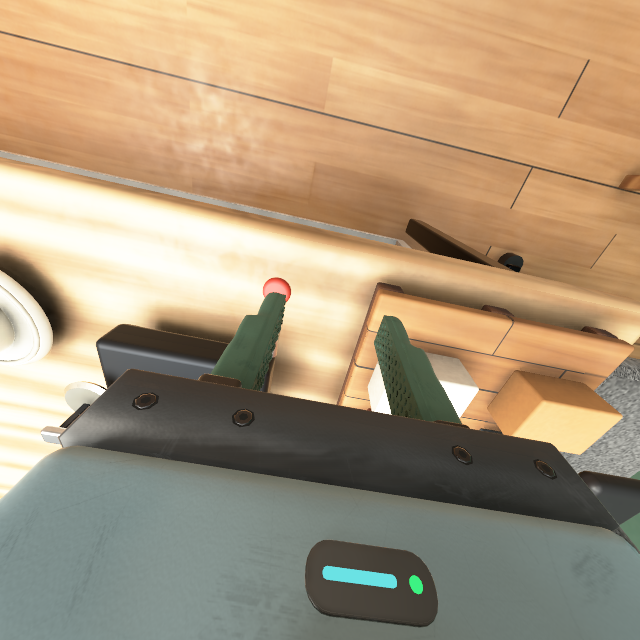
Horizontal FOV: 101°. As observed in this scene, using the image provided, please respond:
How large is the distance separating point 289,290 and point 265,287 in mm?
18

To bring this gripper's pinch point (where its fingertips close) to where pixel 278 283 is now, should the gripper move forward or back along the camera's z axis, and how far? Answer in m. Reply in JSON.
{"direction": "forward", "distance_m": 0.044}

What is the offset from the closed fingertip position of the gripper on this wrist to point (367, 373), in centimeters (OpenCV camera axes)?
(4.4, 5.8, 13.1)

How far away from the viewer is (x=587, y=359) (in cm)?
26.4

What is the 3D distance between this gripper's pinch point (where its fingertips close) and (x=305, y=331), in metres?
0.16

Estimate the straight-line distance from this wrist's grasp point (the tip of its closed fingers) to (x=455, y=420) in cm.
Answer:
8.3

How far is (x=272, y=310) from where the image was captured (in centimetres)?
12.6

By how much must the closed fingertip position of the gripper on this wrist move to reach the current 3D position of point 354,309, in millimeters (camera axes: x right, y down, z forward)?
(31, -11, 139)

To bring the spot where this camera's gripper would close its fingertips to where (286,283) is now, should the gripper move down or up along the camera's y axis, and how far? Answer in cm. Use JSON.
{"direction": "up", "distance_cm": 2.7}

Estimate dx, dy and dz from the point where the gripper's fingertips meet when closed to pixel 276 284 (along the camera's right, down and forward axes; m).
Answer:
(-0.039, -0.026, 0.044)

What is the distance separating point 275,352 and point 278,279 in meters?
0.08

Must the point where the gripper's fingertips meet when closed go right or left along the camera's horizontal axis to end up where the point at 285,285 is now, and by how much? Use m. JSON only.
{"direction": "left", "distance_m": 0.033}

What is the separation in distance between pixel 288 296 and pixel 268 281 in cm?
1.9

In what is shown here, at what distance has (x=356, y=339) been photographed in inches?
12.25

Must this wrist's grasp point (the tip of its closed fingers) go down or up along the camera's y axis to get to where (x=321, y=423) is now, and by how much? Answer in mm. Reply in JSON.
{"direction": "down", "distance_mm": 24}

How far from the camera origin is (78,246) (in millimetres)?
269

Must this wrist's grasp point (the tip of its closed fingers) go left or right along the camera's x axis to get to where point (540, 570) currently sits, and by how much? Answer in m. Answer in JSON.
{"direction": "right", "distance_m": 0.029}

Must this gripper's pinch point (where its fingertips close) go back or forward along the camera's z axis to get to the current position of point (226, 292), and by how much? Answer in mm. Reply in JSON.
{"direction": "forward", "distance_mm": 135}

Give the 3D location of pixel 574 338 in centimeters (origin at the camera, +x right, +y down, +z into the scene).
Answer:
(24.4, 1.8, 25.2)

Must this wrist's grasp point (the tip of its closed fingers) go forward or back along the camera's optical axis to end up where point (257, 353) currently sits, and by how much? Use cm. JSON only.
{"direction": "back", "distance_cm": 5.5}
